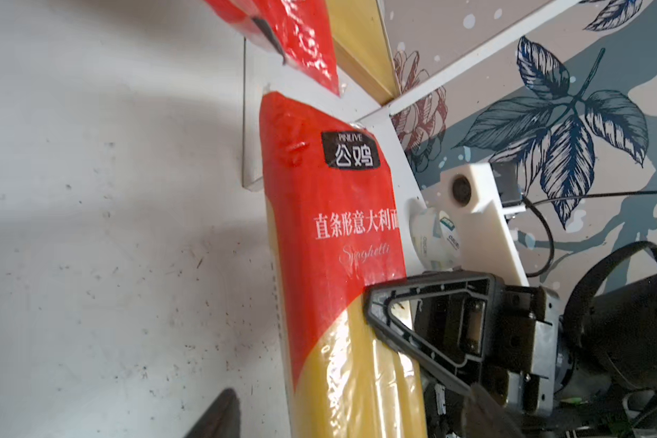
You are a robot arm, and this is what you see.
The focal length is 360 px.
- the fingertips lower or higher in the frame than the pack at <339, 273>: lower
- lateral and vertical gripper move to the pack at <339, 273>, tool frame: left 3 millimetres, down 27 millimetres
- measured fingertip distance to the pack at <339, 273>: 90 millimetres
